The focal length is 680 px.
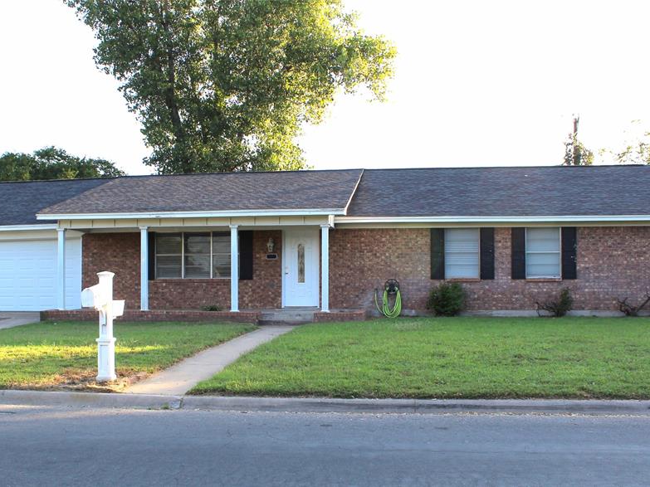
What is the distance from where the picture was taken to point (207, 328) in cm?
1475

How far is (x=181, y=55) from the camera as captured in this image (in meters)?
30.0

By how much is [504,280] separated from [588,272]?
205 cm

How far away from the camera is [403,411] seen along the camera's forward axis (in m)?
7.55

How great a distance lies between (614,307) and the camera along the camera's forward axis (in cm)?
1732

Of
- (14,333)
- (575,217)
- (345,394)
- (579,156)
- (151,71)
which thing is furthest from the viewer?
(579,156)

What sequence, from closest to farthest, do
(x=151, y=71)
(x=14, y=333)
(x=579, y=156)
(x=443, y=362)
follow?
(x=443, y=362) < (x=14, y=333) < (x=151, y=71) < (x=579, y=156)

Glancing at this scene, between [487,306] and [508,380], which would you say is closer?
[508,380]

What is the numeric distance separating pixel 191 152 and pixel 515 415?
23.8 meters

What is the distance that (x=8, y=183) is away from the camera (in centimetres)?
2274

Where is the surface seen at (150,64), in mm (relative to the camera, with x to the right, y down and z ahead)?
(-7661, -7882, 29634)

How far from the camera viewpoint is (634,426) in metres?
6.96

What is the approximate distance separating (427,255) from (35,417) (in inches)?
471

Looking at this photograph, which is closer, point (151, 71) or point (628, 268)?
point (628, 268)

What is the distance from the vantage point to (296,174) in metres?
20.7

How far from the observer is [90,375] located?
905cm

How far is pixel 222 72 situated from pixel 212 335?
18.5 meters

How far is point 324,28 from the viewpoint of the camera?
30487 mm

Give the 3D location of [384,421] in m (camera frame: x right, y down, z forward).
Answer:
(0.62, 1.86, 7.16)

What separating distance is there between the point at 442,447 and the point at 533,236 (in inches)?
488

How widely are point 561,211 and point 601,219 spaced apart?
3.04 ft

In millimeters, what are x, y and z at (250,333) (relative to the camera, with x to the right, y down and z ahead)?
(-1588, 1904, 14417)
